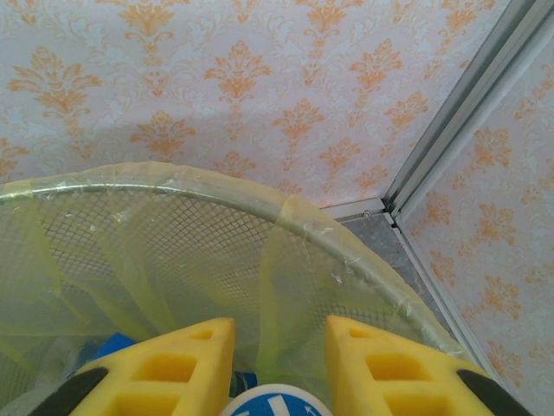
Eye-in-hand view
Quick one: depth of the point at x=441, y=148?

The point at x=441, y=148 lies at roughly 44.7 centimeters from the camera.

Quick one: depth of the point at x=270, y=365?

The point at x=270, y=365 lies at roughly 22.1 centimeters from the camera.

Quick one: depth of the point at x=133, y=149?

The point at x=133, y=149 lies at roughly 32.6 centimeters from the camera.

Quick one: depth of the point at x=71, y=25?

The point at x=71, y=25 lies at roughly 22.7 centimeters from the camera.

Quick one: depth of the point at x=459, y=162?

The point at x=459, y=162 lies at roughly 45.0 centimeters from the camera.

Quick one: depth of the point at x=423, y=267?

The point at x=423, y=267 lies at roughly 51.8 centimeters from the camera.

